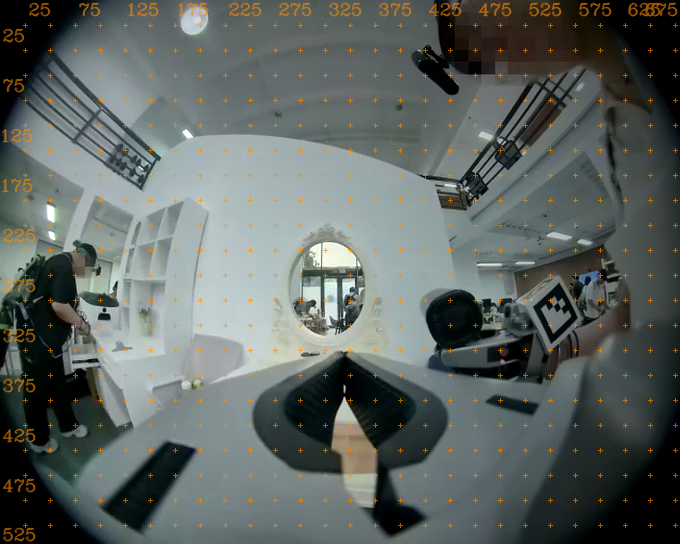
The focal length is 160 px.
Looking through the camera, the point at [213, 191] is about 114 cm away.
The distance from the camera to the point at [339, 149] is 116 cm.
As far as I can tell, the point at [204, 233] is 106 cm from the camera.
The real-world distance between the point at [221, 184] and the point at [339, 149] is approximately 110 cm.
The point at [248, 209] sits 107 cm from the camera.
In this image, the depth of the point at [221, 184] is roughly 115 cm.
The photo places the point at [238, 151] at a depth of 124 cm.
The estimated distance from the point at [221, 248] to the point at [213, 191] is 64 cm.
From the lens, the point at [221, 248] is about 102 cm away.
